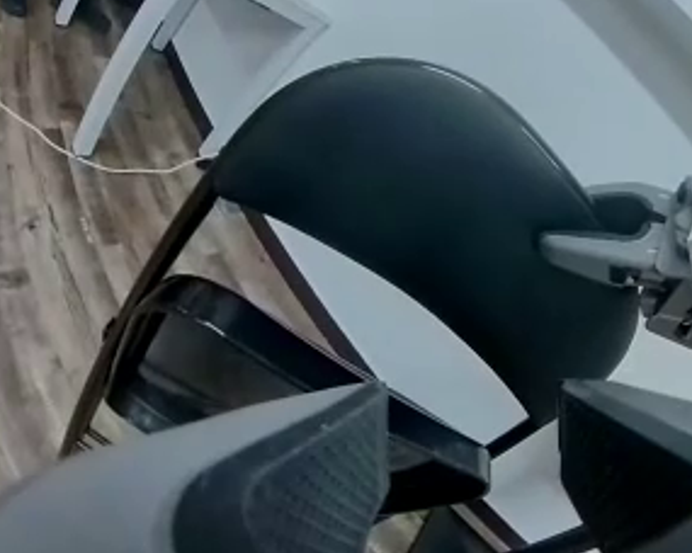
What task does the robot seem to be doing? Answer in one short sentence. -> It seems to be handling a folding chair.
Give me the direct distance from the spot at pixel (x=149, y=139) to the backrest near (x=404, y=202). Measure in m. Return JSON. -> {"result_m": 1.44}
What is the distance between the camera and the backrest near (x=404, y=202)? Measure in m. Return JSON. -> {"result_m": 0.29}
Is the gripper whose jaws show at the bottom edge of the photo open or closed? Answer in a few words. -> It is open.
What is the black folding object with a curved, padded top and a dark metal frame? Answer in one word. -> Chair
